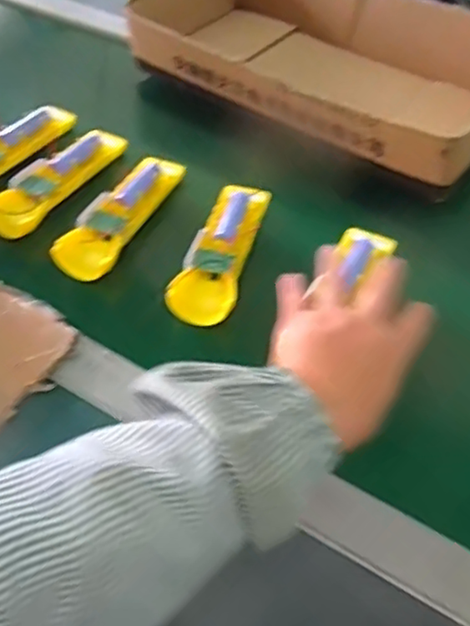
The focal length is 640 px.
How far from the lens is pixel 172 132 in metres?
0.852

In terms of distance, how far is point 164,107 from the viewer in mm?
824

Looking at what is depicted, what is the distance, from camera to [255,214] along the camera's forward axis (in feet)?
1.926

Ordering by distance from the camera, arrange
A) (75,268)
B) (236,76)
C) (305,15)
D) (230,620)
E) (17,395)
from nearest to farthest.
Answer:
(230,620), (17,395), (75,268), (236,76), (305,15)

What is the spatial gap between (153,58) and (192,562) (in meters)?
0.573

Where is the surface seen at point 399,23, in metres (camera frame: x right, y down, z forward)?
(0.197, -0.346, 0.751)

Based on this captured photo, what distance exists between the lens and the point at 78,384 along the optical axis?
48.1cm

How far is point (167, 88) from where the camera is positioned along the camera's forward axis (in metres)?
0.808

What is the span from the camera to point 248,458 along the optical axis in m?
0.322

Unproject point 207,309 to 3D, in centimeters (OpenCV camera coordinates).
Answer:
(-2.2, -0.3, 50.9)

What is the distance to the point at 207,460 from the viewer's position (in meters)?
0.312

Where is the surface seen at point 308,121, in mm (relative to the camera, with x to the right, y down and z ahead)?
(73, -192, 632)

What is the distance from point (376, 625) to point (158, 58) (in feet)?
1.967

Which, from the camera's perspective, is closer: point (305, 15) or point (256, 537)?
point (256, 537)

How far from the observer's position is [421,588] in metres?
0.382

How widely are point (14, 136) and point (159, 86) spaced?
0.227 metres

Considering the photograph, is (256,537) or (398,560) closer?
(256,537)

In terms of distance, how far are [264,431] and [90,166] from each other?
1.318 feet

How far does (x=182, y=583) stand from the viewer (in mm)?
328

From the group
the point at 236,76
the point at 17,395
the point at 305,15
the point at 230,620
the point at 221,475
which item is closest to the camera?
the point at 221,475

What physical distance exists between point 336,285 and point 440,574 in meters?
0.189

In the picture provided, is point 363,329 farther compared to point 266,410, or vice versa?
point 363,329
